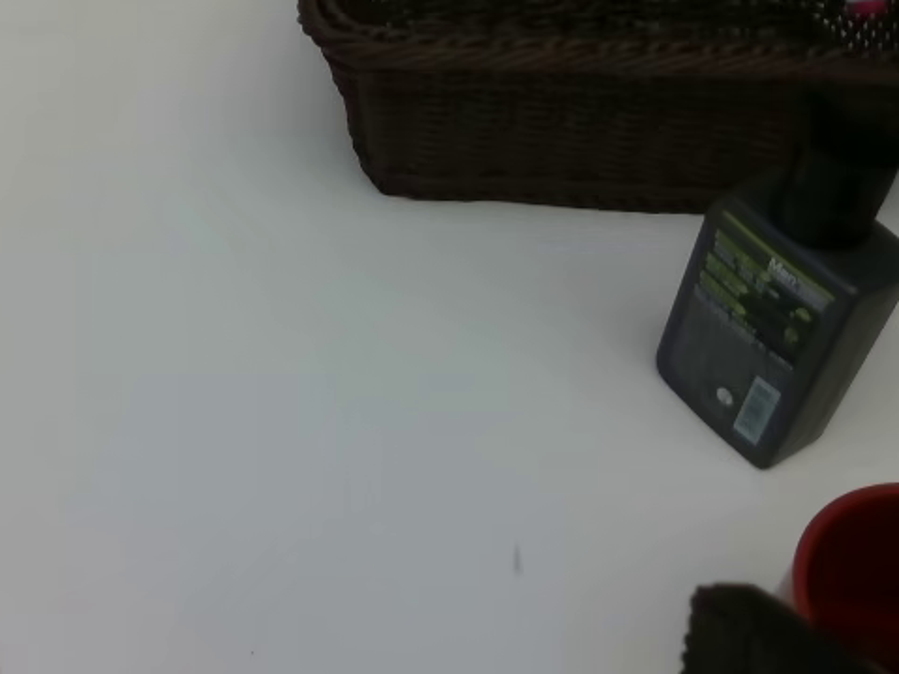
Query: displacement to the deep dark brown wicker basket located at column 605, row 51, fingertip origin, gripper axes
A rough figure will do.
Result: 12 centimeters to the right / 1 centimeter up / 37 centimeters forward
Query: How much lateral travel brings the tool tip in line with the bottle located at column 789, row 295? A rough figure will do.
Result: 16 centimeters to the right
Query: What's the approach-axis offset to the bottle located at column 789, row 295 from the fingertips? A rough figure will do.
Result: About 27 centimeters
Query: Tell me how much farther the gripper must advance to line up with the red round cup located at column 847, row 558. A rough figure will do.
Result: About 21 centimeters
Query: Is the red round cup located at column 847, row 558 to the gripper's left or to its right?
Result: Right
